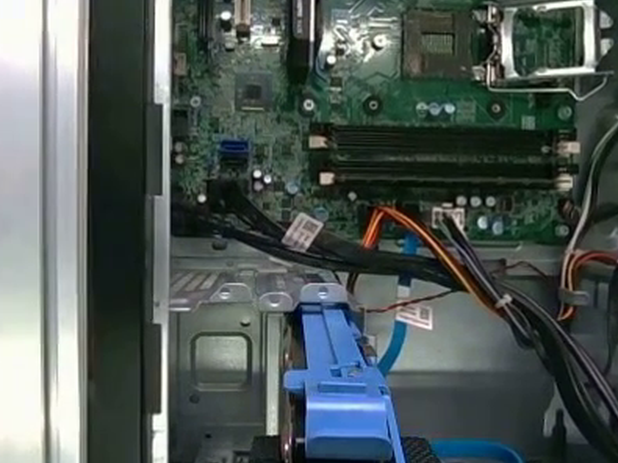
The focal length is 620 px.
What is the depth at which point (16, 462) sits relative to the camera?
378 millimetres

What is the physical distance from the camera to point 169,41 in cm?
21.8

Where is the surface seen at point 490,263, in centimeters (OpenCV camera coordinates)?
(11.3, 2.0, 38.8)

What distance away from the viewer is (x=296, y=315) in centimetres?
23.1

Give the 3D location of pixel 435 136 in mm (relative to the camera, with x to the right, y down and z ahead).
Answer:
(75, -56, 368)

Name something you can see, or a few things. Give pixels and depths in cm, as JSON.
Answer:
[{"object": "green motherboard", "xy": [379, 32], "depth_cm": 37.1}, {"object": "blue side rail", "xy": [346, 445], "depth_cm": 13.1}]

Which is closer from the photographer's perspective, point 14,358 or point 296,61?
point 296,61

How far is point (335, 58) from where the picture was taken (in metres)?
0.367

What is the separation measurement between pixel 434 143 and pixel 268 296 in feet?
0.596

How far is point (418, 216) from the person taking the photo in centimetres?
35.7

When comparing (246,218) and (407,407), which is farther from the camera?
(407,407)

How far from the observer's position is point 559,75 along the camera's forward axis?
363mm

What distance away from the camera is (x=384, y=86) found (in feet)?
1.223

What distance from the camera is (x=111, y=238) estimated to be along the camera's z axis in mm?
207

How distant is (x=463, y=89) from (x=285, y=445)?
0.283 meters

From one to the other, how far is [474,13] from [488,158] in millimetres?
89

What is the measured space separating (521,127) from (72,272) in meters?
0.289

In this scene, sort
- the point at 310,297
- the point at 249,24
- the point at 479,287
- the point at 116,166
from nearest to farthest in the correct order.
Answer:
the point at 116,166
the point at 310,297
the point at 479,287
the point at 249,24
